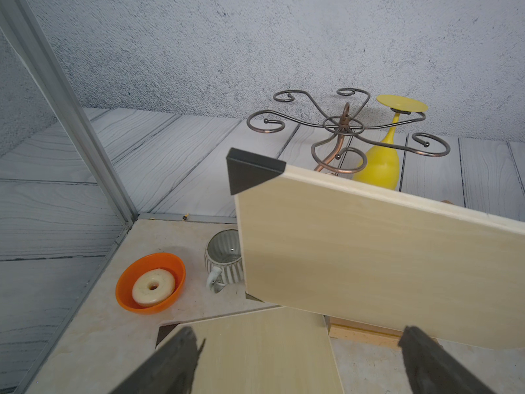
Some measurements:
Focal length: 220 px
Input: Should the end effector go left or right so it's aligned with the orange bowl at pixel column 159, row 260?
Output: Left
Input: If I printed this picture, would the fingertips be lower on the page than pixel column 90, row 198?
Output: Yes
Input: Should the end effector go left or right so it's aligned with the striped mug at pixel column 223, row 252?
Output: Left
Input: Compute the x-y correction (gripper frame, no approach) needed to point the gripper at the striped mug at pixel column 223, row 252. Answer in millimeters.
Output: Left: 148 mm, down: 200 mm
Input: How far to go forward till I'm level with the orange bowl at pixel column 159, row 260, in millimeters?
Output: 279 mm
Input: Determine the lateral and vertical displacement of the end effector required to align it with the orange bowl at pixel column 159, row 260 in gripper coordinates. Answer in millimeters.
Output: Left: 261 mm, down: 191 mm
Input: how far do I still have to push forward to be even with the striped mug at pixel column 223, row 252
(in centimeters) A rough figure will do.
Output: 32 cm
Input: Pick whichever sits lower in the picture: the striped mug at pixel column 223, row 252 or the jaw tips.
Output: The jaw tips
